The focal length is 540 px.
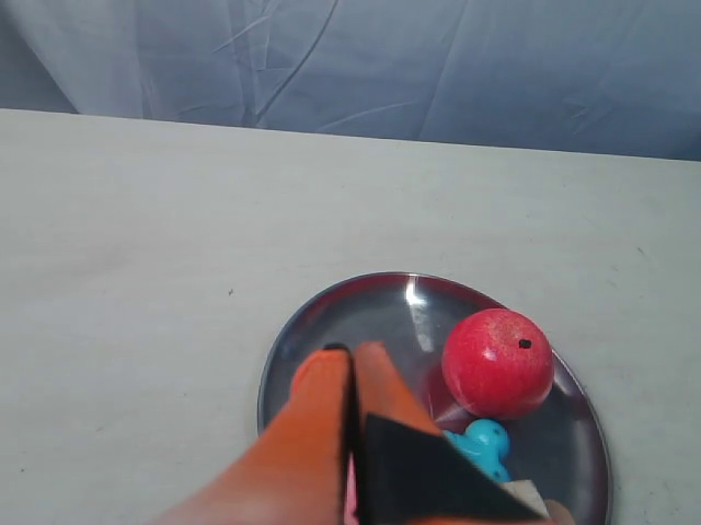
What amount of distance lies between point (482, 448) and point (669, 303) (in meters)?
0.31

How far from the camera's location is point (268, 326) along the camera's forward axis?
0.42 m

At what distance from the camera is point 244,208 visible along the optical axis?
0.52m

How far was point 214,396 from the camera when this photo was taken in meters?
0.37

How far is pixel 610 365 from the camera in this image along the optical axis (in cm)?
47.1

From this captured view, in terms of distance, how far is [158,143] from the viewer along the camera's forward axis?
1.820 feet

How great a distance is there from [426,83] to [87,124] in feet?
1.45

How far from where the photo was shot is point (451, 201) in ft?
1.95

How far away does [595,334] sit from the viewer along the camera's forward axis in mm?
495

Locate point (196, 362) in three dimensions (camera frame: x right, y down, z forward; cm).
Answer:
(-11.0, 8.9, 38.9)

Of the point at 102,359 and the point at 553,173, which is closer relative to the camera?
the point at 102,359

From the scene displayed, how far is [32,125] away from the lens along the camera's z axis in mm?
532

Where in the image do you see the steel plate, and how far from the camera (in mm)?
(378, 313), 448 mm

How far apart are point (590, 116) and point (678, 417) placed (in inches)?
20.14

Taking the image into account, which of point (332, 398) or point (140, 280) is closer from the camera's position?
point (332, 398)

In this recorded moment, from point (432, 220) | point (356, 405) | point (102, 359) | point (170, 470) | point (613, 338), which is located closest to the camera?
point (356, 405)

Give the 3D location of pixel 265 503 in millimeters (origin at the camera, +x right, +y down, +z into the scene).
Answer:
(-10, 30, 62)

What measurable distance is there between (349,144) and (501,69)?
272mm
